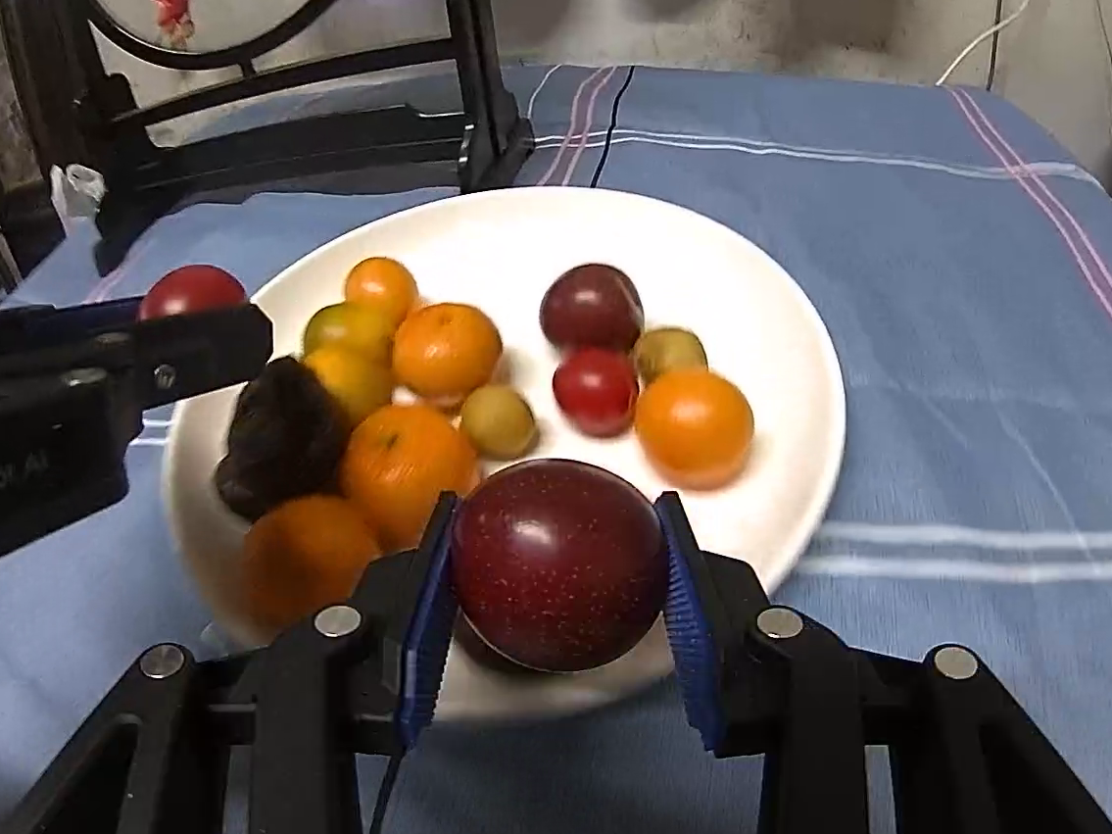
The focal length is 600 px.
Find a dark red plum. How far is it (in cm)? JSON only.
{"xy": [556, 562], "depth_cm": 9.1}
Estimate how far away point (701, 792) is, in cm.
12.5
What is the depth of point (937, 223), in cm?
30.1
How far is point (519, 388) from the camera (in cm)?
23.9
